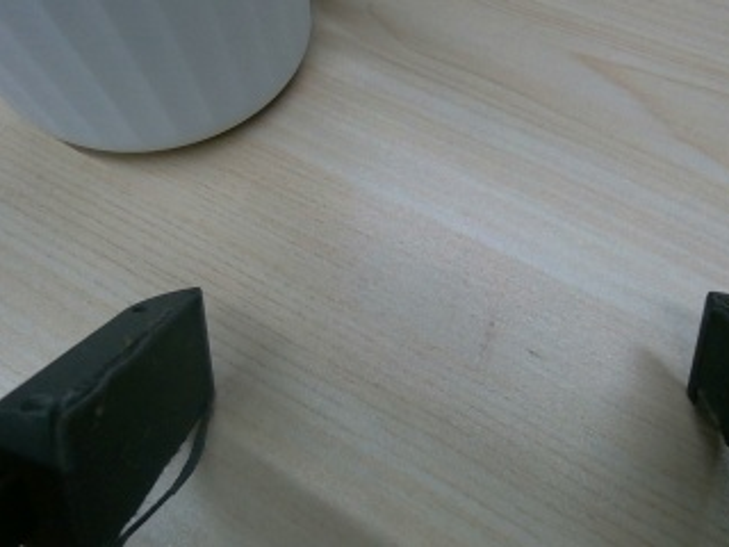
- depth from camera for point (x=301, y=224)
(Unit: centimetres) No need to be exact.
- 12 cm
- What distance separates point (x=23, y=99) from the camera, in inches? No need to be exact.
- 4 in
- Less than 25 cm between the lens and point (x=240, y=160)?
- yes
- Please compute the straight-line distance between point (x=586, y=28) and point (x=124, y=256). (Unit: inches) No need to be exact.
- 6 in
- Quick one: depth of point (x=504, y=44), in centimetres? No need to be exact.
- 14 cm
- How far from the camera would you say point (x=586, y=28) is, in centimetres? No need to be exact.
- 14 cm
